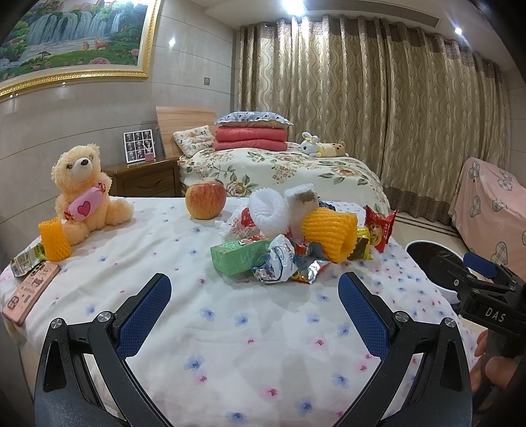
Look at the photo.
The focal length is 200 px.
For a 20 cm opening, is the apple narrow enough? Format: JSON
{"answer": true}
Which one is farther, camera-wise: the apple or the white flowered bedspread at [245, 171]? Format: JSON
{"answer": "white flowered bedspread"}
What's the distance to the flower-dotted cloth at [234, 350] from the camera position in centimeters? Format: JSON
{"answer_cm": 16.4}
